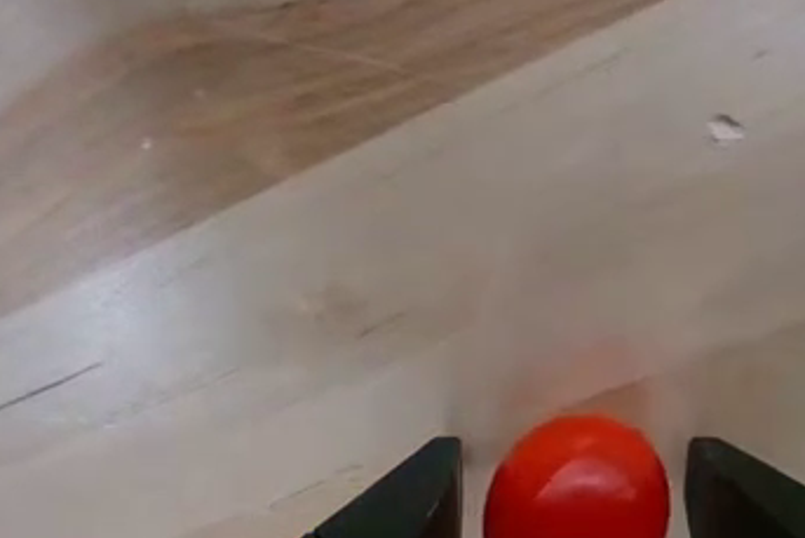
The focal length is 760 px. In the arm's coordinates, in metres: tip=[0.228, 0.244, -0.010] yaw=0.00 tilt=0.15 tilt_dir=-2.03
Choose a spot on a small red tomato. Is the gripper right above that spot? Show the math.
Small red tomato: at (576, 513)
Going straight down, the gripper lands at: (589, 478)
Gap right in the picture ≈ -0.002 m
Gap up in the picture ≈ 0.005 m (measured parallel to the ground, though from here the point appears below the landing spot)
Picture right, in the arm's axes = (cos(yaw), sin(yaw)) = (cos(0.00), sin(0.00)) = (1.000, 0.000)
Picture up, in the arm's axes = (-sin(yaw), cos(yaw)) = (0.000, 1.000)
Move = gap right * picture right + gap up * picture up = -0.002 * (1.000, 0.000) + 0.005 * (0.000, 1.000) = (-0.002, 0.005) m
Goal = tip + move = (0.228, 0.244) + (-0.002, 0.005) = (0.226, 0.249) m
Distance to move = sqrt((-0.002)^2 + 0.005^2) = 0.005 m
Lined up (within 0.02 m)? 0.005 < 0.02, so yes
